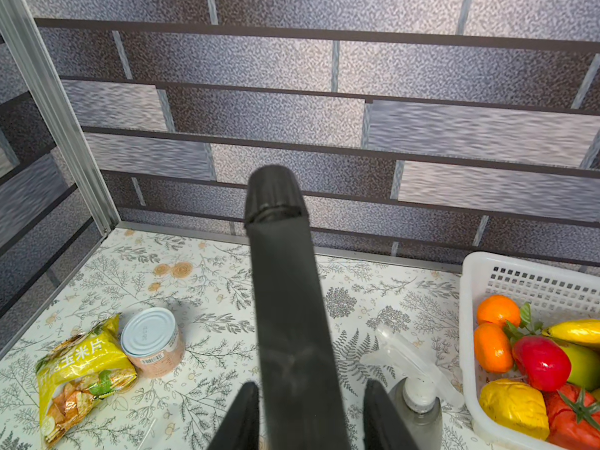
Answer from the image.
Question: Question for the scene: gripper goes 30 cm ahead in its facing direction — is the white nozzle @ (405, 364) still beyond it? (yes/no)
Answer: No

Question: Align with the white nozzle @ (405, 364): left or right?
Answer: I'd say right.

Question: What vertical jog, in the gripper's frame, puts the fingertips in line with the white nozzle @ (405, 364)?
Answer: Move 17.3 cm down.

